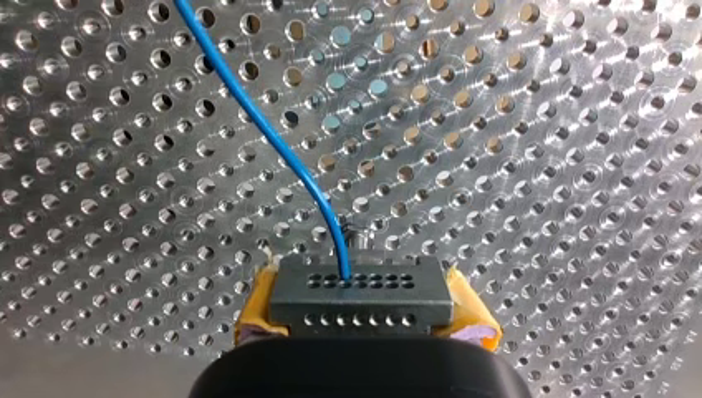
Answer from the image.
Input: Determine whether the dark grey rectangular connector @ <361, 291> is positioned at a distance of less than 6 centimeters from the camera. True or false?
Output: False
Input: Judging from the image, how far is the perforated metal worktop @ <537, 166> from the dark grey rectangular connector @ <361, 291> (centimetres)? Number only.
Output: 16.1
Input: Could you estimate how far the perforated metal worktop @ <537, 166> is from the camera (centimetres)? Number only.
Output: 25.0
Input: Could you estimate how far the surface at <456, 237> is from the camera (centimetres)? Number only.
Output: 26.8
Input: What's the z-distance of the surface at <679, 382> from the camera (centimetres)? Number only.
Output: 31.0
Input: Estimate the camera's range to the surface at <186, 38>. Answer in centimetres. Number only.
Output: 22.6
